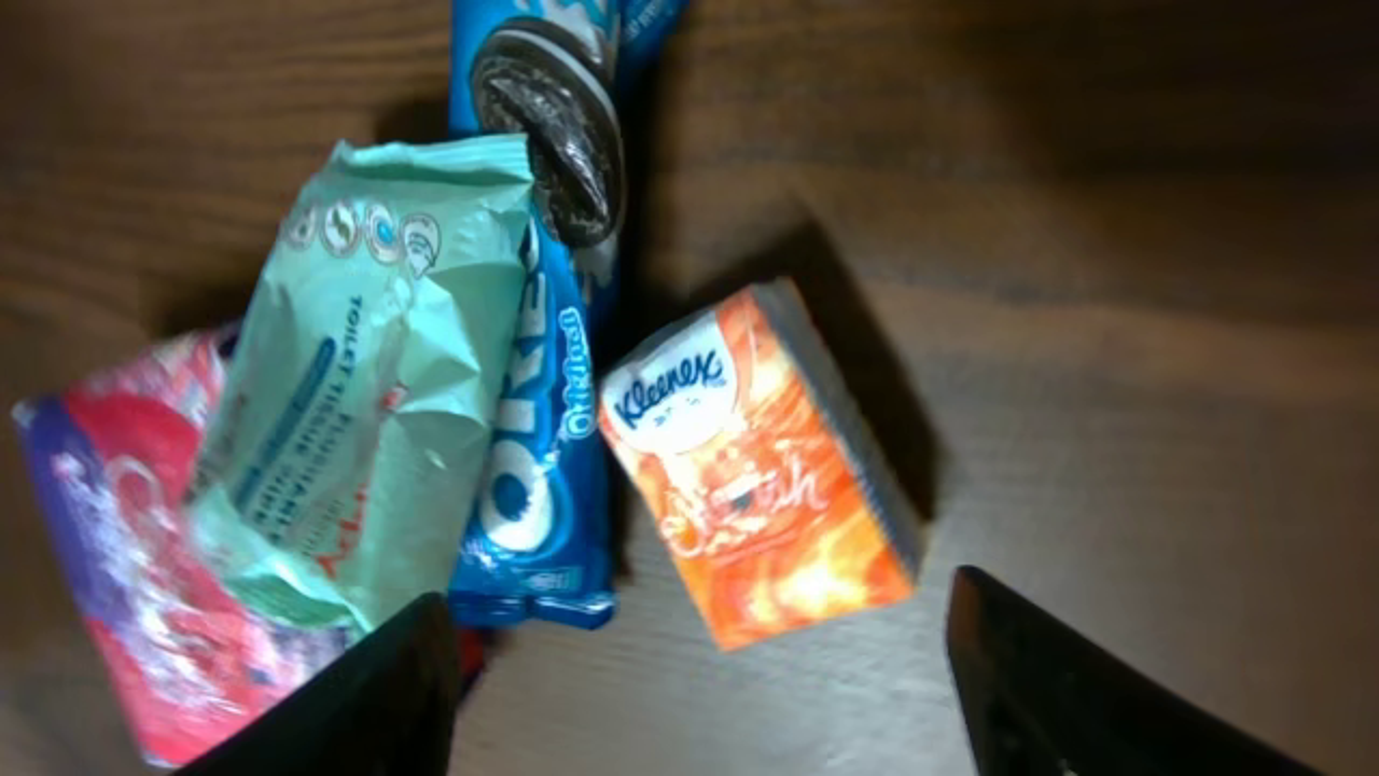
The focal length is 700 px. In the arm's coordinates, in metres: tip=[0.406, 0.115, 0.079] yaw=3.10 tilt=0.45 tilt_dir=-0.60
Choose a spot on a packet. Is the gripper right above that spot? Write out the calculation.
Packet: at (729, 421)
Going straight down, the gripper lands at: (788, 501)
Offset right in the image ≈ -0.013 m
Offset up in the image ≈ 0.016 m
Image right, in the arm's axes = (cos(yaw), sin(yaw)) = (cos(3.10), sin(3.10)) = (-0.999, 0.042)
Image up, in the arm's axes = (-sin(yaw), cos(yaw)) = (-0.042, -0.999)
Move = offset right × image right + offset up × image up = -0.013 × (-0.999, 0.042) + 0.016 × (-0.042, -0.999) = (0.012, -0.017) m
New position = tip + move = (0.406, 0.115) + (0.012, -0.017) = (0.418, 0.098) m
Length of the move = √(0.012² + (-0.017)²) = 0.021 m
Lined up (within 0.02 m)? 0.021 ≥ 0.02, so no
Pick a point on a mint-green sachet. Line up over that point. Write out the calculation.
Mint-green sachet: at (347, 440)
Going straight down, the gripper lands at: (788, 501)
Offset right in the image ≈ -0.095 m
Offset up in the image ≈ 0.010 m
Image right, in the arm's axes = (cos(yaw), sin(yaw)) = (cos(3.10), sin(3.10)) = (-0.999, 0.042)
Image up, in the arm's axes = (-sin(yaw), cos(yaw)) = (-0.042, -0.999)
Move = offset right × image right + offset up × image up = -0.095 × (-0.999, 0.042) + 0.010 × (-0.042, -0.999) = (0.094, -0.014) m
New position = tip + move = (0.406, 0.115) + (0.094, -0.014) = (0.500, 0.101) m
Length of the move = √(0.094² + (-0.014)²) = 0.095 m
Lined up before the move (within 0.02 m)? 0.095 ≥ 0.02, so no
